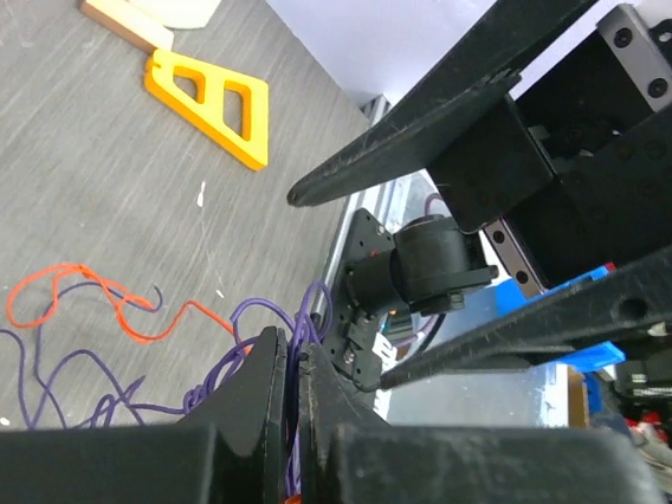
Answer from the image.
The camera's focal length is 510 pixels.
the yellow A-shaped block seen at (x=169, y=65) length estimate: 0.123 metres
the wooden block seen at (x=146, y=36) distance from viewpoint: 0.433 metres
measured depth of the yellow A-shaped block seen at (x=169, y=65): 0.441 metres
